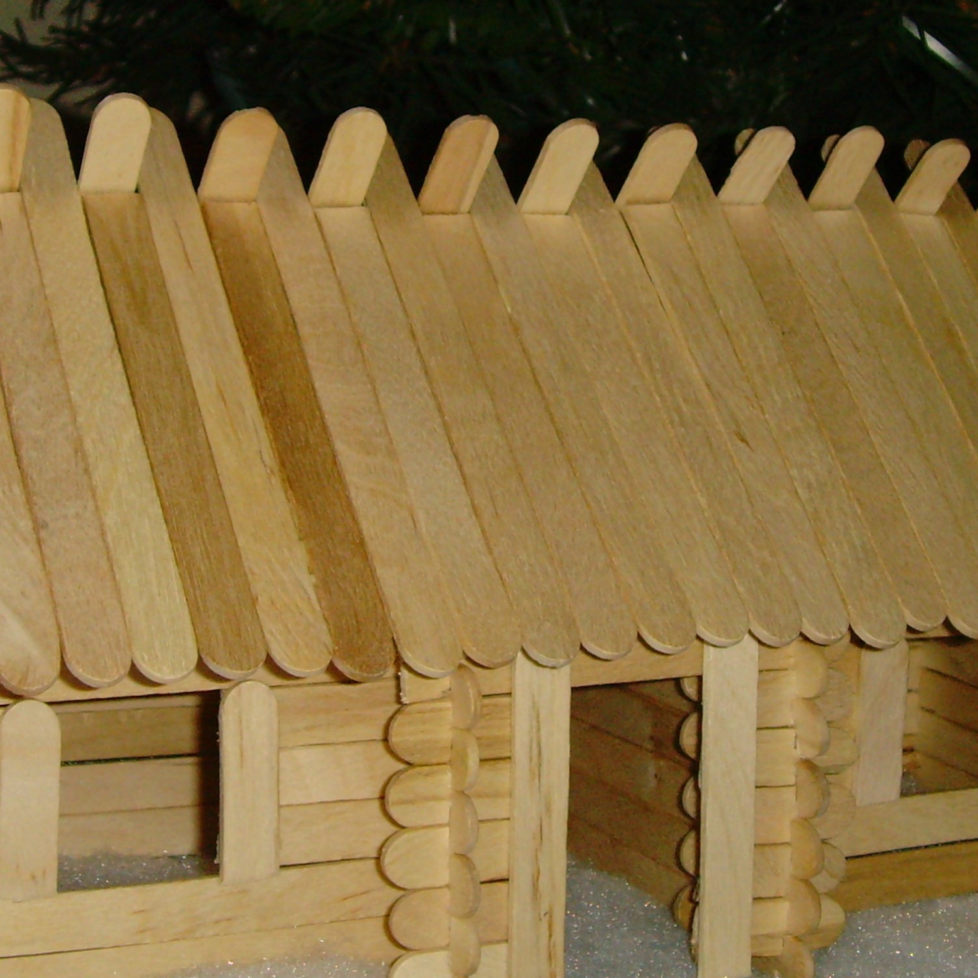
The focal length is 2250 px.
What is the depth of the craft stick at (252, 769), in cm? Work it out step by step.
Edges: (247, 681), (247, 881)
True size ≈ 3.1 cm
Size in the image = 881 − 681 = 200 px
Distance = focal length × true size ÷ size in the image = 2250 × 3.1 ÷ 200 = 34.9 cm
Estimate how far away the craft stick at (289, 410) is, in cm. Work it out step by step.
Edges: (232, 203), (370, 678)
True size ≈ 7.8 cm
Size in the image = √((370 − 232)² + (678 − 203)²) = 495 px
Distance = focal length × true size ÷ size in the image = 2250 × 7.8 ÷ 495 = 35.5 cm
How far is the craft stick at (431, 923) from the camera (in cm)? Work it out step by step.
Edges: (386, 924), (508, 911)
True size ≈ 1.9 cm
Size in the image = √((508 − 386)² + (924 − 911)²) = 123 px
Distance = focal length × true size ÷ size in the image = 2250 × 1.9 ÷ 123 = 34.8 cm
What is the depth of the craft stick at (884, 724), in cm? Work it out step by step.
Edges: (884, 648), (875, 803)
True size ≈ 2.9 cm
Size in the image = √((884 − 875)² + (803 − 648)²) = 155 px
Distance = focal length × true size ÷ size in the image = 2250 × 2.9 ÷ 155 = 42.1 cm
